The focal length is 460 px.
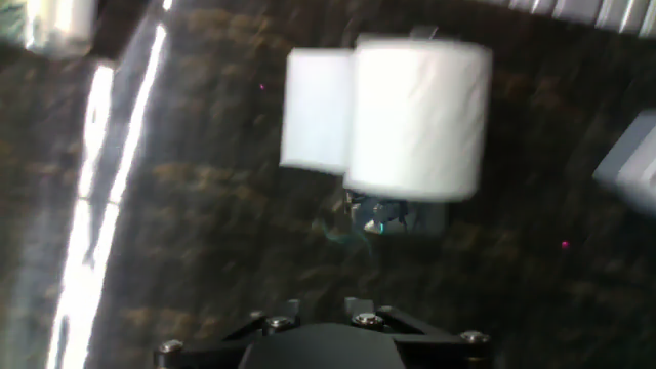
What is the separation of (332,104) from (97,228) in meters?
0.254

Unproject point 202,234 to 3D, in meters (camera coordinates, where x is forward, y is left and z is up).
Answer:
(0.443, 0.123, -0.052)

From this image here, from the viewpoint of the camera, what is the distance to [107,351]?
456 mm

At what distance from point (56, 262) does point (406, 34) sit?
396mm

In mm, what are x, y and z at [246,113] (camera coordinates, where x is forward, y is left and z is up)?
(432, 79, 63)

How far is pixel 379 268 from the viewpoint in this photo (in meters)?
0.438

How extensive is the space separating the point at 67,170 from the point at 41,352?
184 mm

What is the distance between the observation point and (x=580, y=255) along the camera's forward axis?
430 mm

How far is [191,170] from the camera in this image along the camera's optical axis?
1.439 feet

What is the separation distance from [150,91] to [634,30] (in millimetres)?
443

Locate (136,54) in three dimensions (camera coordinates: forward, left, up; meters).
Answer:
(0.431, 0.180, 0.116)

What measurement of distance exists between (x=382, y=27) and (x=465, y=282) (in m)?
0.248

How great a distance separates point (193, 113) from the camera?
1.425 ft

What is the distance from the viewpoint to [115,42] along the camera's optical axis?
1.414 ft

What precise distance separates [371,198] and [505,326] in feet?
0.573

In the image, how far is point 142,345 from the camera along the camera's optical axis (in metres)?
0.454

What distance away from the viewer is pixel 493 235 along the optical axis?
43.2 centimetres

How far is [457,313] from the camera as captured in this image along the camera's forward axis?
438 mm
